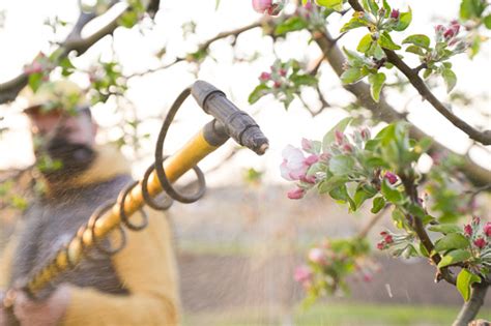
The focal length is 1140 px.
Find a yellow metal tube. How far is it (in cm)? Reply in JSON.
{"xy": [130, 209], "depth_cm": 182.8}
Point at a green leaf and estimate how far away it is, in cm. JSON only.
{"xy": [452, 242], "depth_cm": 136.6}
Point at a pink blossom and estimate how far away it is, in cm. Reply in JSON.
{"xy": [292, 164], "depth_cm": 136.2}
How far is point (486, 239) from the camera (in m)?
1.380
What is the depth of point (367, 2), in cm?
140.8
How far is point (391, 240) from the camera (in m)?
1.400
